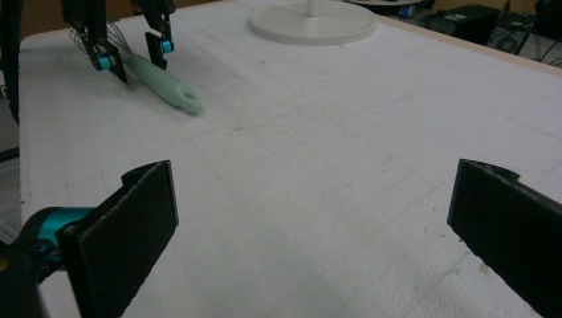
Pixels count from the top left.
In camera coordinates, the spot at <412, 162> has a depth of 22.3 centimeters.
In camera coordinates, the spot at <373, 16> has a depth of 46.7 centimeters.
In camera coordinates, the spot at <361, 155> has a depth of 22.9 centimeters.
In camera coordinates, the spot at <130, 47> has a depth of 41.2 centimeters.
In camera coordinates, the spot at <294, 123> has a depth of 26.4 centimeters.
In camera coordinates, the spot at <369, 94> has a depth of 30.2 centimeters.
